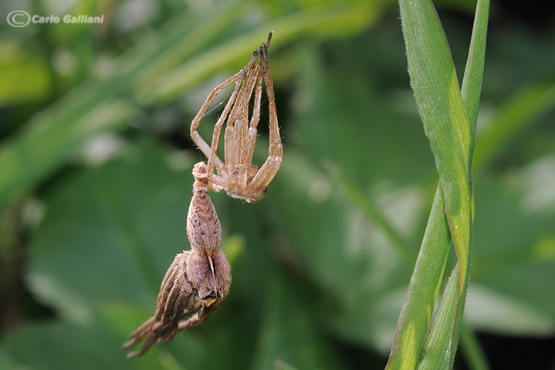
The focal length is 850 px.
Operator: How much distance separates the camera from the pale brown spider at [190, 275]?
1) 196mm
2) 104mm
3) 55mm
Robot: 2)
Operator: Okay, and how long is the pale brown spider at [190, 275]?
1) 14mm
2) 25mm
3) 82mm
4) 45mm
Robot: 2)
